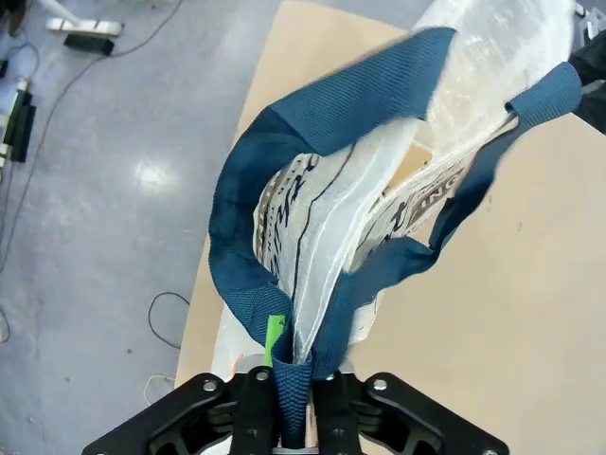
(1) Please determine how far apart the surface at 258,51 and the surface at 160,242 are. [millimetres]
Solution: 903 millimetres
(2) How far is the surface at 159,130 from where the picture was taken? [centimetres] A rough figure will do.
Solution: 133 centimetres
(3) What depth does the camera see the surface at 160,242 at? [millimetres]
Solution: 1374 millimetres
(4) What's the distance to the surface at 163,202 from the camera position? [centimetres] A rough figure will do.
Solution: 136 centimetres
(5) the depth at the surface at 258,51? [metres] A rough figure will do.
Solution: 1.29 metres
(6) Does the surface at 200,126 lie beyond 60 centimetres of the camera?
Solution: yes
